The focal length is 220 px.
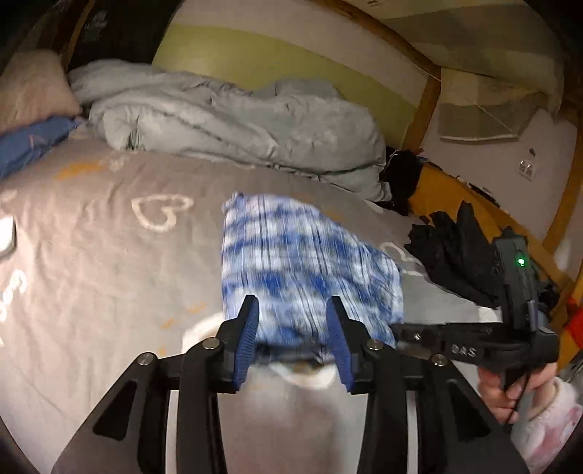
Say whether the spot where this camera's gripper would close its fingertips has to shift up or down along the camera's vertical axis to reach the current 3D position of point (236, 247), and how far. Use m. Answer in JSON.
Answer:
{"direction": "up", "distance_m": 0.031}

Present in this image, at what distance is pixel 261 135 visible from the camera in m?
0.627

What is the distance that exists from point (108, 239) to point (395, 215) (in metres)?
0.818

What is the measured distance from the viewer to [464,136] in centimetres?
76.9

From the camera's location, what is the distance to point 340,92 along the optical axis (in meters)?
0.937

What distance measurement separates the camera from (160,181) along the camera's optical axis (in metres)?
0.427

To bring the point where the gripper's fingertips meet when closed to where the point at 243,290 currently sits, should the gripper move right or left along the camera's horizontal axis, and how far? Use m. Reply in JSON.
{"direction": "left", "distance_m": 0.037}

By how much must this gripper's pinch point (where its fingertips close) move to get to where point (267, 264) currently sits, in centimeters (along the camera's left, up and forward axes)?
(1.9, 1.6, 6.6)

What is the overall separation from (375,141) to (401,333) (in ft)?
2.405

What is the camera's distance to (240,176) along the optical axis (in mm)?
570

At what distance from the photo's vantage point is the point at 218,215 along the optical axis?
38.7cm

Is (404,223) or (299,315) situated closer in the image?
(299,315)

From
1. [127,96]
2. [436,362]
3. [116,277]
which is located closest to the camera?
[436,362]

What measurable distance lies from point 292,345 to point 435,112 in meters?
1.533

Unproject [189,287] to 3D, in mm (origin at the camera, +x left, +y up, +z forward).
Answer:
(115, -51, 238)

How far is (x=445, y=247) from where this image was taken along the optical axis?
15.26 inches

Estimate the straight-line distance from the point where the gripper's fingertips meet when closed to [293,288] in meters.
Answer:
0.053

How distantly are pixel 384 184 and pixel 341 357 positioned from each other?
0.905m

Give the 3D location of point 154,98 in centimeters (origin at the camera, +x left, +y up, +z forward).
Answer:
(40.6, 43.6, 47.9)

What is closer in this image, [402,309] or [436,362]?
[436,362]

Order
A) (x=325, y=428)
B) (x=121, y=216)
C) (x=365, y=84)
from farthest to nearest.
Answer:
(x=365, y=84)
(x=121, y=216)
(x=325, y=428)

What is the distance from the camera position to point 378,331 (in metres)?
0.177

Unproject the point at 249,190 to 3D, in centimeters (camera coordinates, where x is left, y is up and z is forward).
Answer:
(9.6, 12.7, 52.2)

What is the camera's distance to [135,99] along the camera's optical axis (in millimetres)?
457

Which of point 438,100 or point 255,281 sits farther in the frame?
point 438,100

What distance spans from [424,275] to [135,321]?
1.677ft

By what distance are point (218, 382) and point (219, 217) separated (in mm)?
347
